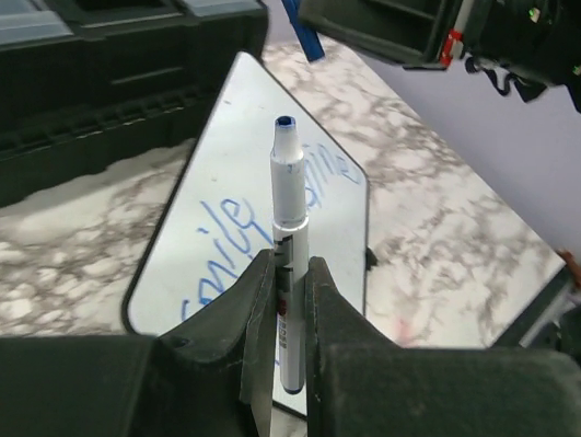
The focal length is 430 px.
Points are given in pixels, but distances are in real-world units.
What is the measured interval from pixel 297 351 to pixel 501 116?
2.759ft

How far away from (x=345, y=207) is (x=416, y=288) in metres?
0.169

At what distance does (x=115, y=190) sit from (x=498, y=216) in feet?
2.250

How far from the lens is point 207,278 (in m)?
0.384

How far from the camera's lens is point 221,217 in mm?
425

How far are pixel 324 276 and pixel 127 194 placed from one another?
518mm

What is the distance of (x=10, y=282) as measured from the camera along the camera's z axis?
473 mm

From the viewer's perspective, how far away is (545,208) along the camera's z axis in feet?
2.715

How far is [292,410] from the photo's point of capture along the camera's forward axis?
405 mm

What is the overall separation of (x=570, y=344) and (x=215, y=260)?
471 millimetres

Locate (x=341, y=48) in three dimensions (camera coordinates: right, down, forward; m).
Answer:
(0.122, -0.402, 1.005)

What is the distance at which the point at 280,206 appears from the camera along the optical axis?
0.375 feet

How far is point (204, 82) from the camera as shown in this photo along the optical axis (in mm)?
575

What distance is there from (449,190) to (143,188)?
0.557 meters

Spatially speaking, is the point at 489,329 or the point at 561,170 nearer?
the point at 489,329

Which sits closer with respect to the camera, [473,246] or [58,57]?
[58,57]

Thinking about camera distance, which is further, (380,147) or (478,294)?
(380,147)

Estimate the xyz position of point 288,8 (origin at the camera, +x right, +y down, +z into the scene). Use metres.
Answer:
(-0.001, -0.118, 0.238)

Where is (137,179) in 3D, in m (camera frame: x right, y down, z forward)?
(-0.213, -0.055, 0.603)

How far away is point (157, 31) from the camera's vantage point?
0.478 meters

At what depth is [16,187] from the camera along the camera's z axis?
500 millimetres

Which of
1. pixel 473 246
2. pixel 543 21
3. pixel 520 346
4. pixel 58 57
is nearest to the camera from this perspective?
pixel 543 21

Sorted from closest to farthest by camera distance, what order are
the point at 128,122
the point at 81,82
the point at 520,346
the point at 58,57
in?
the point at 58,57, the point at 81,82, the point at 128,122, the point at 520,346
